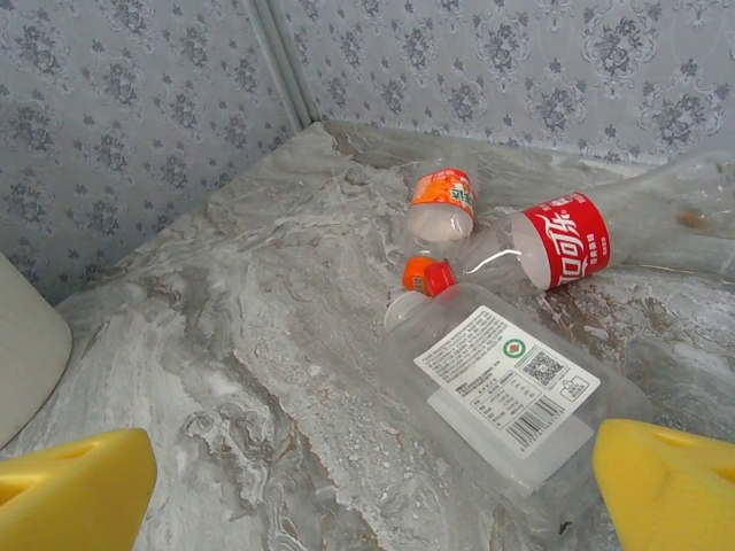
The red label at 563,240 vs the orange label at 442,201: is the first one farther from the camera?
no
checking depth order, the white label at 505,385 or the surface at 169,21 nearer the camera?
the white label at 505,385
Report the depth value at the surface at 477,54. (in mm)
498 millimeters
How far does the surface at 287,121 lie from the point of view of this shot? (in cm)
76.0 centimeters
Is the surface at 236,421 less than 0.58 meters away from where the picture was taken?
yes
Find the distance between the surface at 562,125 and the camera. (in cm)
48.5 centimeters
